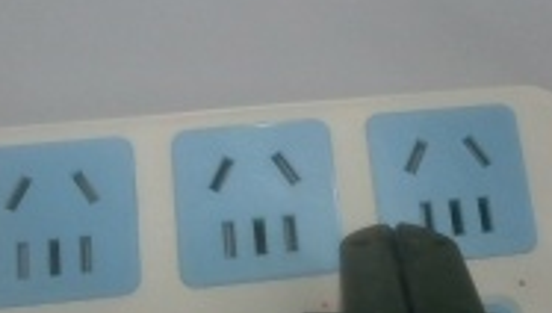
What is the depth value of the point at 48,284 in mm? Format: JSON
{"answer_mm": 132}
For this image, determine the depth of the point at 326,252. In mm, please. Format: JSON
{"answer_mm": 133}
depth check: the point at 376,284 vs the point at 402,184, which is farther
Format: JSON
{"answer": "point at 402,184"}
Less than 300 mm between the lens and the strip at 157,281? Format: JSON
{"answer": true}
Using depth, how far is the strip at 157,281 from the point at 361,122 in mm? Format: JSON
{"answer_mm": 55}
